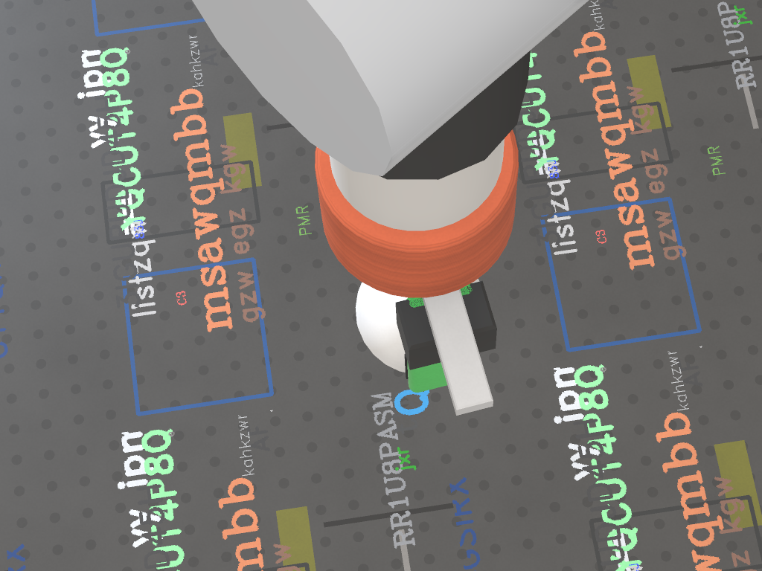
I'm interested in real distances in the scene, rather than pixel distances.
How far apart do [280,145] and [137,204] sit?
65 mm

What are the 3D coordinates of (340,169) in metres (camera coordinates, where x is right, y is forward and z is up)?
(-0.011, 0.517, 0.031)

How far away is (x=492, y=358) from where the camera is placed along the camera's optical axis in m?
0.762

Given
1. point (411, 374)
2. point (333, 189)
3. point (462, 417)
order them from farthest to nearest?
point (462, 417) → point (411, 374) → point (333, 189)

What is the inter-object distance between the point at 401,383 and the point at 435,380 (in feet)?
0.436

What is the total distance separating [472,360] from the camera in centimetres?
55.4

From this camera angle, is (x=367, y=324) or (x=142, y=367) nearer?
(x=367, y=324)

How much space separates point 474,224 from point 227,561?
0.827 ft

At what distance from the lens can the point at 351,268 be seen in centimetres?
56.0

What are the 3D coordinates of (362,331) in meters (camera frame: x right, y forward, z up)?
(-0.006, 0.641, -0.016)

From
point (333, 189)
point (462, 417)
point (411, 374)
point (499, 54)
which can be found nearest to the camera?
point (499, 54)

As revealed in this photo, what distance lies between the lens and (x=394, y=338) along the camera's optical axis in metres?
0.629

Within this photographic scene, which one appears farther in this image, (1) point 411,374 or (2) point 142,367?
(2) point 142,367

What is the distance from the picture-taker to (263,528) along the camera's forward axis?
73.8 cm

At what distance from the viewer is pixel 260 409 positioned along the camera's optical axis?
2.480ft

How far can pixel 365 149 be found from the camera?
42.6cm

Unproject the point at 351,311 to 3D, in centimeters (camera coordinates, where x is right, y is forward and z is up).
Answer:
(-1.2, 77.1, -1.1)

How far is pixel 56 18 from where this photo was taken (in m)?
0.824

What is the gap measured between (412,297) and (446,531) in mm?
199

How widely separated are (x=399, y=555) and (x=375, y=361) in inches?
3.14

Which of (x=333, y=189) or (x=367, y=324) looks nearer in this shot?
(x=333, y=189)

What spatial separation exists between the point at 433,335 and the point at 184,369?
8.74 inches

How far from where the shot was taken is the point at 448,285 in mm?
556
